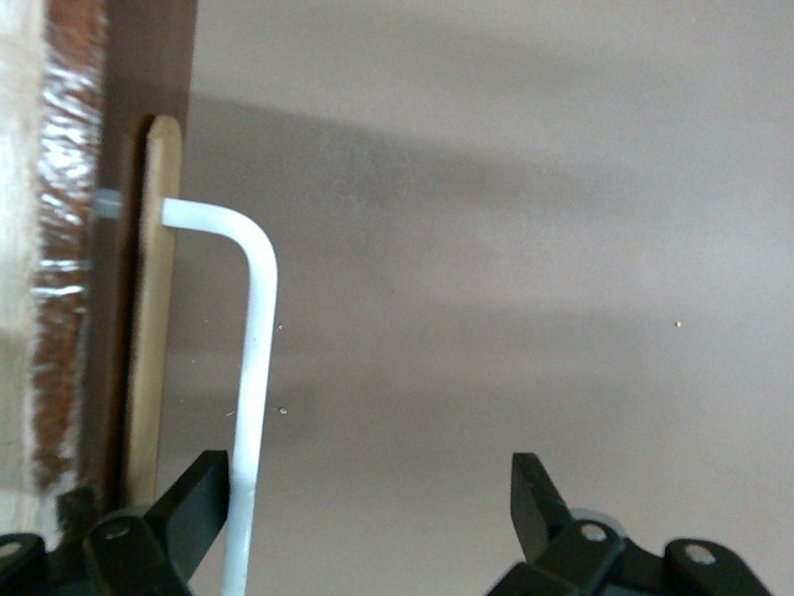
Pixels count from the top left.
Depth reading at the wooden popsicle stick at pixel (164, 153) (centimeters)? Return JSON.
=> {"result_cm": 12.5}
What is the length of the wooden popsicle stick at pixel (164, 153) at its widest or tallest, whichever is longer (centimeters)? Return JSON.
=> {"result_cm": 10.7}
